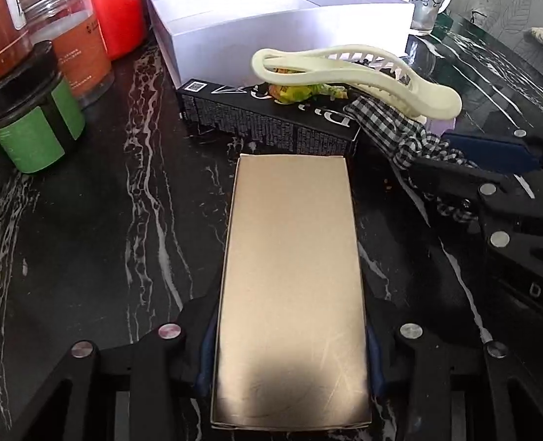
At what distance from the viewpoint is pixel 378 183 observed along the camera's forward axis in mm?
160

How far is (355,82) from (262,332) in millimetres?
112

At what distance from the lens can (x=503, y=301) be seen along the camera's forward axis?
116mm

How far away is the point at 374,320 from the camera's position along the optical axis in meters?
0.08

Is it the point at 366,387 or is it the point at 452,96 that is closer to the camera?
the point at 366,387

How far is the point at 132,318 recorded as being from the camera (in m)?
0.12

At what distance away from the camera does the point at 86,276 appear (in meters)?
0.13

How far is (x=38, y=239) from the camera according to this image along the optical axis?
146 millimetres

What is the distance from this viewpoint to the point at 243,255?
98 mm

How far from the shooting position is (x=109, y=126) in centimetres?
20.0

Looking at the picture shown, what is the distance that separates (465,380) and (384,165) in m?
0.13

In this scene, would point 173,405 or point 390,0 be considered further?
point 390,0

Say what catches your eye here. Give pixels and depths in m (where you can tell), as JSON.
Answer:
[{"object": "open white box", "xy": [283, 24], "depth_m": 0.181}, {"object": "green-labelled jar", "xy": [31, 112]}, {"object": "tan cardboard box", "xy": [291, 295], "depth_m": 0.090}, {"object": "clip", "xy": [351, 77], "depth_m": 0.124}, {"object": "black carton", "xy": [267, 119], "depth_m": 0.158}]

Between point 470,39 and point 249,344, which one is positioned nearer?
point 249,344

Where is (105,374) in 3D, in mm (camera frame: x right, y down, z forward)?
(-46, 44, 67)

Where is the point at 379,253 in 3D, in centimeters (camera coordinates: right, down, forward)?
(5.1, 1.6, 13.7)

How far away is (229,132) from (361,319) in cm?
14.4

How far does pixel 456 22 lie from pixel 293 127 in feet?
1.44
